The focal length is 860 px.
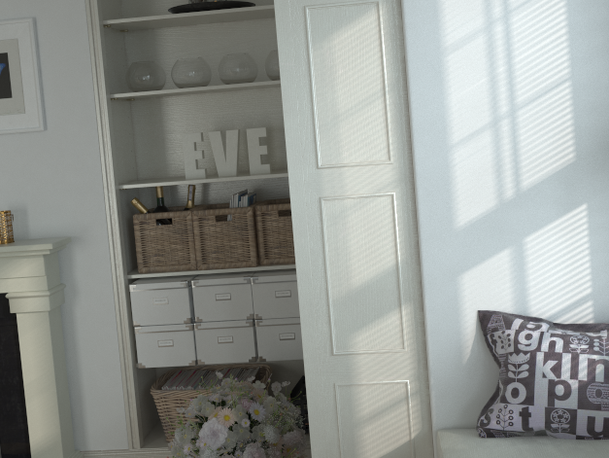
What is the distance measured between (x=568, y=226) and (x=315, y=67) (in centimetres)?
93

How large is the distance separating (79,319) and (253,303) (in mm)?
803

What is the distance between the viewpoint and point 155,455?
398 cm

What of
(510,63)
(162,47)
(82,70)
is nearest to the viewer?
(510,63)

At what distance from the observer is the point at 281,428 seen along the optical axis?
11.2ft

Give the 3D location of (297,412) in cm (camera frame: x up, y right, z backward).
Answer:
(-76, -3, -361)

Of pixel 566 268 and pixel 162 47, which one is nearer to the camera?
pixel 566 268

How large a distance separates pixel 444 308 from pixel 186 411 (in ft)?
3.90

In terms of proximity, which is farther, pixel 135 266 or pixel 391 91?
pixel 135 266

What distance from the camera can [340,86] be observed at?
8.87 ft

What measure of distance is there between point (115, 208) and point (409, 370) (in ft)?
5.50

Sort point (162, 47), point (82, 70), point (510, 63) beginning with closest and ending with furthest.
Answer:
point (510, 63) → point (82, 70) → point (162, 47)

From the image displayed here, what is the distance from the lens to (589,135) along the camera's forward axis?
2.59 meters

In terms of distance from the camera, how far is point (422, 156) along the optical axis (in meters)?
2.66

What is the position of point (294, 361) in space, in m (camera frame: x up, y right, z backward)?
(-0.64, -0.05, -4.24)

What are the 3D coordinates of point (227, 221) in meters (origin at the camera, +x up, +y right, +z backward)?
(0.04, -0.34, -3.87)

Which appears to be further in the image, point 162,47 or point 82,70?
point 162,47

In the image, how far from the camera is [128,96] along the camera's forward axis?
12.6 feet

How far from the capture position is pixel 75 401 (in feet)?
13.1

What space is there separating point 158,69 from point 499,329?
6.73ft

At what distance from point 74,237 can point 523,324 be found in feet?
7.02

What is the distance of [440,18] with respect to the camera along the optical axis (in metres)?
2.60

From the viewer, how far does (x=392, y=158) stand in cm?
271
